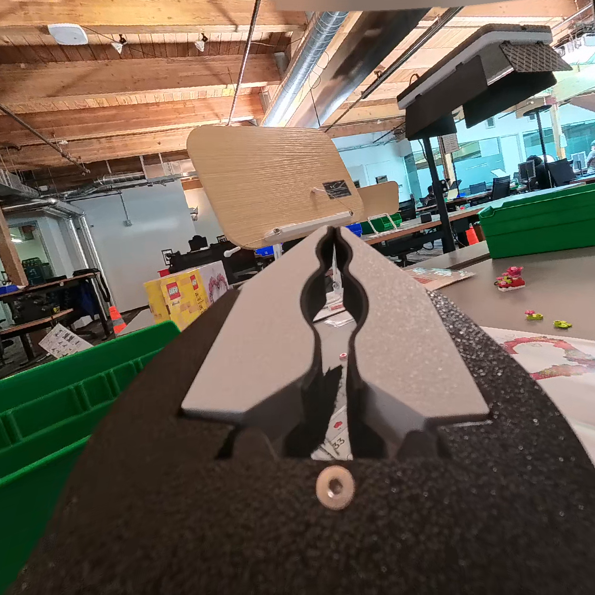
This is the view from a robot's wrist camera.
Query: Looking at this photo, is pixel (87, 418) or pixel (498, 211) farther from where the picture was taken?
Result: pixel (498, 211)
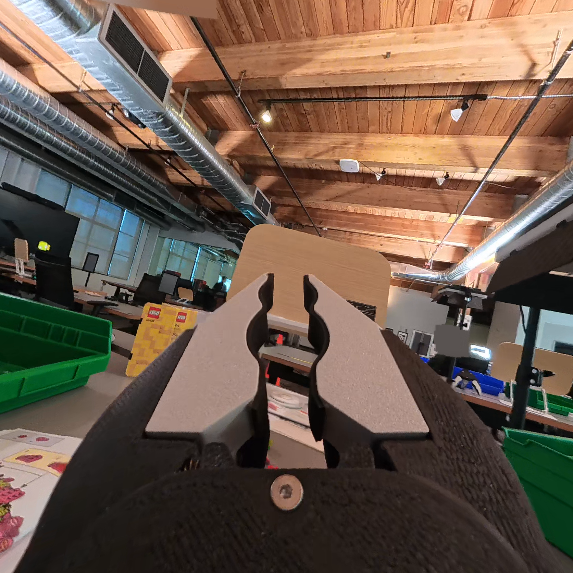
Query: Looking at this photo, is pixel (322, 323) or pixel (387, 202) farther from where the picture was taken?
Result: pixel (387, 202)
